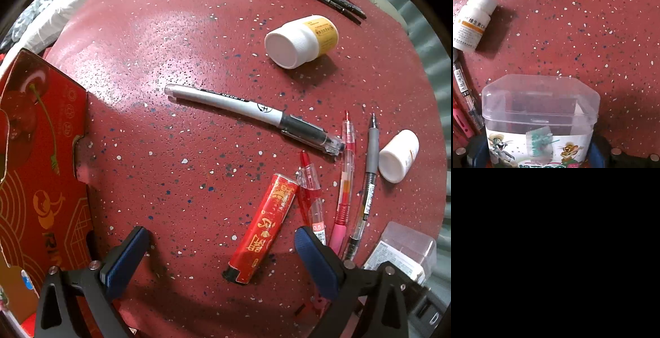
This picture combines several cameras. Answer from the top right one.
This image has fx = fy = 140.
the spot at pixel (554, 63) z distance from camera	13.7 centimetres
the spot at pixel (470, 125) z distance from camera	13.6 centimetres
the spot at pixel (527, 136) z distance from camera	8.0 centimetres
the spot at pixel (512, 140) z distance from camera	7.9 centimetres
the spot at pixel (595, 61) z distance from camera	14.1 centimetres
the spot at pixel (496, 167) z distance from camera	8.4 centimetres
